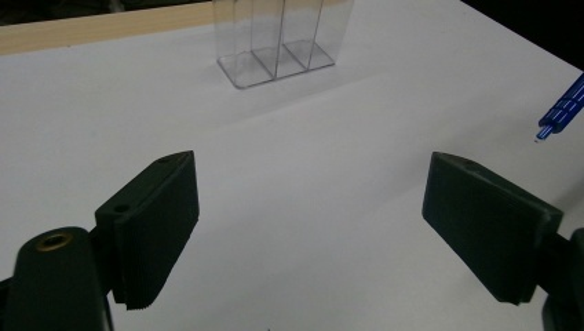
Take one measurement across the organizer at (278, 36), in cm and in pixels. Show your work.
Actual size ~ 13.3 cm
Edge pixels: (216, 44), (340, 44)
Apparent size = 340 - 216 = 124 px
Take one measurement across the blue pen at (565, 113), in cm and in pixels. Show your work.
Actual size ~ 1.2 cm
Edge pixels: (556, 104), (572, 119)
Apparent size = sqrt((572 - 556)**2 + (119 - 104)**2) = 22 px
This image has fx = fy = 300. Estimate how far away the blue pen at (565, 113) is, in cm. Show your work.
Depth = focal length * actual size / apparent size = 300 * 1.2 / 22 = 16.4 cm
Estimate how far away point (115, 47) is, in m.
0.317
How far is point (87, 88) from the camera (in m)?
0.275
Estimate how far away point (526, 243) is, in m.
0.070
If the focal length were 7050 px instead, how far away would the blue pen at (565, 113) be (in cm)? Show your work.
Depth = focal length * actual size / apparent size = 7050 * 1.2 / 22 = 384.5 cm
